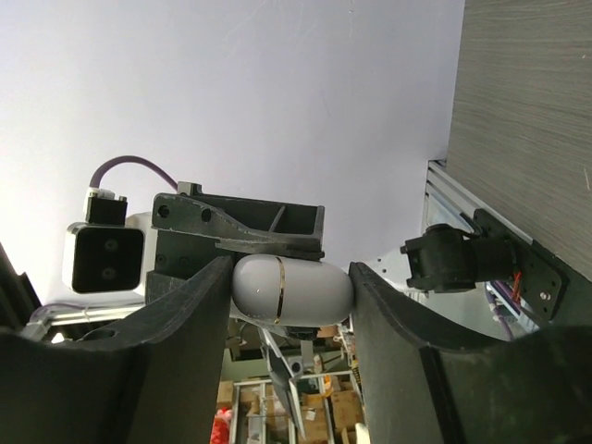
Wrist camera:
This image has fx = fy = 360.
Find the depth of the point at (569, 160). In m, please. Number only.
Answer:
0.393
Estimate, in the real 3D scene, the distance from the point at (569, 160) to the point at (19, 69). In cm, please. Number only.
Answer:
83.5
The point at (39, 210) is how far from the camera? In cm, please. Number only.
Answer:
73.6
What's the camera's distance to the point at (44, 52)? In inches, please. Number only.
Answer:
24.1
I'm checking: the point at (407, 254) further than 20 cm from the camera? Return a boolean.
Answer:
true
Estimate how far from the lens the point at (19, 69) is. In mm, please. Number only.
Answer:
621
